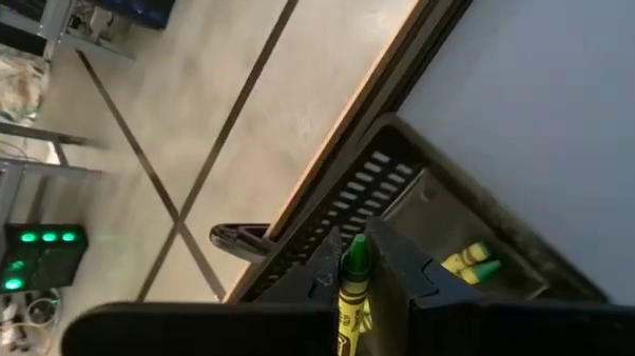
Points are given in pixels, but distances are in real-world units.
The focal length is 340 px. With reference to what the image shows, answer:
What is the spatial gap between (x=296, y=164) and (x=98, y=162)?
84.18 inches

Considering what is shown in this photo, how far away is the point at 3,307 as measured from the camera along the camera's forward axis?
2.858 metres

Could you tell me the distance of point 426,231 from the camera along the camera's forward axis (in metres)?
0.189

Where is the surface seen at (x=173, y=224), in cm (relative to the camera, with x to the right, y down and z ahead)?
(-80.8, 26.4, 190.8)

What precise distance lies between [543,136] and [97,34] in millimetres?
3077

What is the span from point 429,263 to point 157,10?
2.686 m

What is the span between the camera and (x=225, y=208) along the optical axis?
5.386 feet

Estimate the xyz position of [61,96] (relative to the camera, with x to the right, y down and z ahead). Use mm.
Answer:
(-2660, -849, 3502)

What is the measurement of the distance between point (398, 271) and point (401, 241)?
0.017 m

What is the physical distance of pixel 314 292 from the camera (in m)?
0.062

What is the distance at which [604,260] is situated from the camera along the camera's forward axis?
0.478 feet

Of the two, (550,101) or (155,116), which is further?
(155,116)

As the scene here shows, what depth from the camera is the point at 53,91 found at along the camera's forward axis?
369.2 cm

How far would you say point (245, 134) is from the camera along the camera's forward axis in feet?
5.310

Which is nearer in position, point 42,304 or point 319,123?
point 319,123

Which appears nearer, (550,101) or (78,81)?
(550,101)

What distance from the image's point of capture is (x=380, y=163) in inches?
6.86
